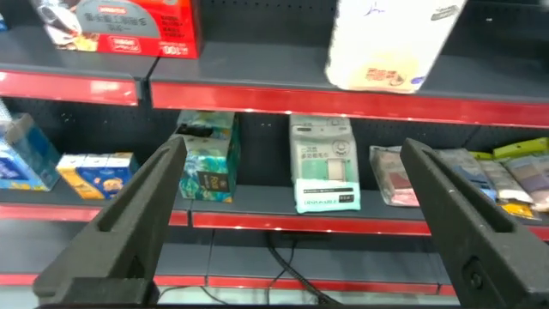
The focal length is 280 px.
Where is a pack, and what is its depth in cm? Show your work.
Pixel: (390, 43)
Endpoints: (328, 46), (443, 46)
Span in pixels = 443 - 328 = 115 px
Actual span: about 15.9 cm
Distance from the camera = focal length * actual span / span in pixels = 280 * 15.9 / 115 = 38.7 cm
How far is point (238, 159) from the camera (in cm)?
77.1
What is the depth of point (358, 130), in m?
0.84
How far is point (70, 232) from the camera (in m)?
0.94
